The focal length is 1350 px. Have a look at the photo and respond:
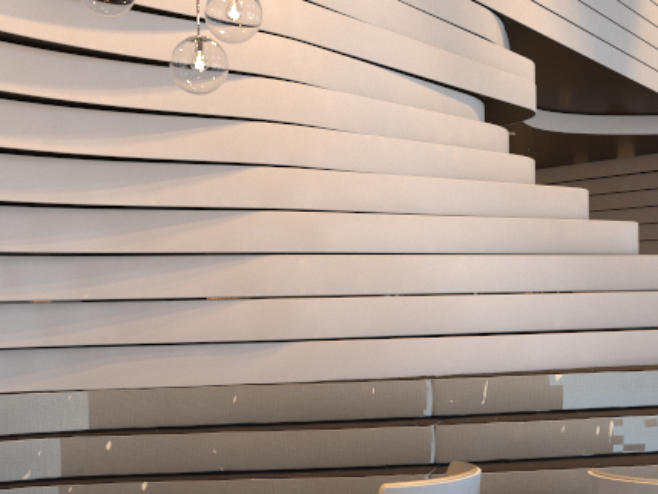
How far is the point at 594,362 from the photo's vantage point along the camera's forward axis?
6.19 m

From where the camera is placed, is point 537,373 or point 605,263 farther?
point 605,263

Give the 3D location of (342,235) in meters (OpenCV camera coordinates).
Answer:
(0.06, -0.05, 5.76)

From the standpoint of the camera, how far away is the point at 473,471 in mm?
3796

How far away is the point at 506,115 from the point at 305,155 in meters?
2.95

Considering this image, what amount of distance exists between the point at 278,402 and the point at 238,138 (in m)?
1.09

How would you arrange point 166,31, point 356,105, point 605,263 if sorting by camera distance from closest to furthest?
point 166,31 → point 356,105 → point 605,263

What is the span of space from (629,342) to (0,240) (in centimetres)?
296

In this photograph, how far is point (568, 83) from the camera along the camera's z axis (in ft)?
35.0

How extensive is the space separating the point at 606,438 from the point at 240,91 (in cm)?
212

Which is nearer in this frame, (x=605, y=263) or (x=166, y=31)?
(x=166, y=31)

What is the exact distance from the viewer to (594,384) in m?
5.92

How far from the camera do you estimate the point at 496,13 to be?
797cm

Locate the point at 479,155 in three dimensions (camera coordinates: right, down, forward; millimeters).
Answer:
(746, -449, 6756)

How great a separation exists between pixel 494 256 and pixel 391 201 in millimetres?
551

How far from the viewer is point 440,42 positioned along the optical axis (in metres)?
7.14

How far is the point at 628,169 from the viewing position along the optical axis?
14.8 metres

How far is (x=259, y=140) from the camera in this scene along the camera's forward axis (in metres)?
5.54

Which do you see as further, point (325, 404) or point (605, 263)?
point (605, 263)

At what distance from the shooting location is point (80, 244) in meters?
5.20

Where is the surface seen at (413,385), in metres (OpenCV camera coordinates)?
(0.36, 0.59, 5.68)

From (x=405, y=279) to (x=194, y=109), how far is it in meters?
1.23

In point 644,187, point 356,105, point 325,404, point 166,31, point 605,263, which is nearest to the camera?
point 166,31
